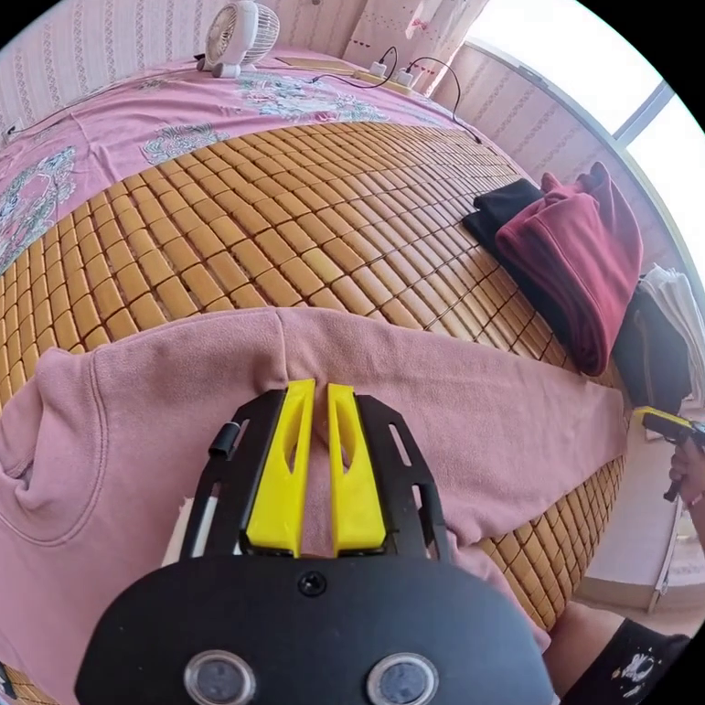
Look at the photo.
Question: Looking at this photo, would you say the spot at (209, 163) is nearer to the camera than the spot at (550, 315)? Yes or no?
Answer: yes

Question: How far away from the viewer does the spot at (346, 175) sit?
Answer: 10.7 inches

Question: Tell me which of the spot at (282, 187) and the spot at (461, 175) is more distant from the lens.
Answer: the spot at (461, 175)

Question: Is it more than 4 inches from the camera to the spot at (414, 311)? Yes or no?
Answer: yes

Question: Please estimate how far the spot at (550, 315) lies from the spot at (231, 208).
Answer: 15.0 inches

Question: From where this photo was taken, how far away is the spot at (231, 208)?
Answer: 8.1 inches

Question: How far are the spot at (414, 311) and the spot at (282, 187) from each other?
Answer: 7.2 inches

